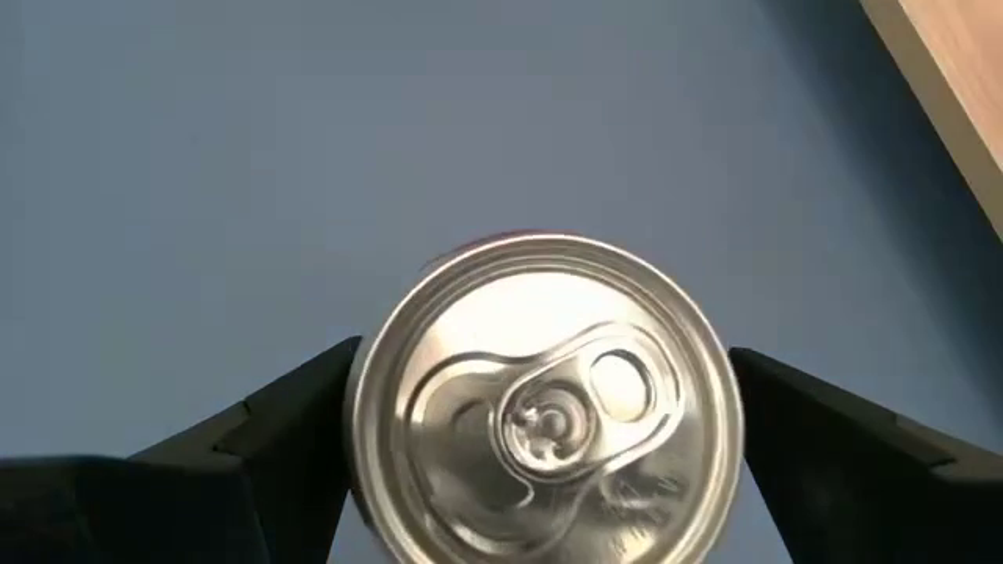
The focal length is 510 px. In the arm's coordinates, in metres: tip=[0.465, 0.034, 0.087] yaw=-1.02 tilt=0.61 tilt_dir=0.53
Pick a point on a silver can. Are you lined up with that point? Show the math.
Silver can: pixel (544, 409)
Going straight down, the gripper lands at: (556, 370)
Error right in the picture ≈ -0.005 m
Error up in the picture ≈ -0.009 m
Picture right, in the arm's axes = (cos(yaw), sin(yaw)) = (cos(-1.02), sin(-1.02)) = (0.523, -0.852)
Picture up, in the arm's axes = (-sin(yaw), cos(yaw)) = (0.852, 0.523)
Move = error right × picture right + error up × picture up = -0.005 × (0.523, -0.852) + (-0.009) × (0.852, 0.523) = (-0.010, 0.000) m
New position = tip + move = (0.465, 0.034) + (-0.010, 0.000) = (0.455, 0.034) m
Length of the move = √((-0.010)² + 0.000²) = 0.010 m
Lined up (within 0.02 m)? 0.010 < 0.02, so yes
